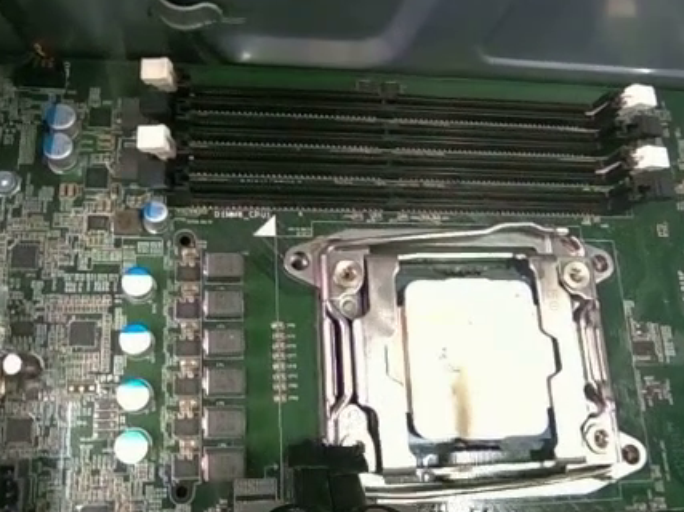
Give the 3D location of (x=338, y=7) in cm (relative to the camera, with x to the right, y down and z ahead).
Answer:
(-0.1, -7.2, 18.1)

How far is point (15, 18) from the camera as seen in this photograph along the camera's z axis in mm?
153

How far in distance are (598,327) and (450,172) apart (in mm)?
64

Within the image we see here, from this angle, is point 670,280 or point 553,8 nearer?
point 553,8

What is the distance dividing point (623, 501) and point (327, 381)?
9.3cm

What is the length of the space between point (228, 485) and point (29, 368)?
5.9 cm

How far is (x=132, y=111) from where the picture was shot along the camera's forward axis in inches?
7.22

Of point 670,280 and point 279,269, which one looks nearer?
point 279,269

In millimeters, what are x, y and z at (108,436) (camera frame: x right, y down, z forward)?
(-61, 47, 162)

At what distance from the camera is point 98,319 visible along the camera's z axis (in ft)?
0.552

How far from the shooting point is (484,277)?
191 millimetres

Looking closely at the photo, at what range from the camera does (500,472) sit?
180 mm

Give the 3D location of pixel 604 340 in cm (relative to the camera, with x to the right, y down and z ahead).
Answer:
(8.0, 2.6, 20.2)

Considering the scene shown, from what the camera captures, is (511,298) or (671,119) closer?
(511,298)

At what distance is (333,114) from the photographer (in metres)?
0.196

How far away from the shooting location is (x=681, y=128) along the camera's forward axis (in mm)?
229

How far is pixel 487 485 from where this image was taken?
180 millimetres

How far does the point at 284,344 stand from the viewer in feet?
0.585

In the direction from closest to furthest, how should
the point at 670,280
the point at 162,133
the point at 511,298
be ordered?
1. the point at 162,133
2. the point at 511,298
3. the point at 670,280

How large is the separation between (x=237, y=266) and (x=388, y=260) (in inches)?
1.71

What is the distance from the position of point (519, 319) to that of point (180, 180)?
0.342ft

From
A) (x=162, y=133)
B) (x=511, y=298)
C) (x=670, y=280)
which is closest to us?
(x=162, y=133)

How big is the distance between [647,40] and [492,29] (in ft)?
0.171
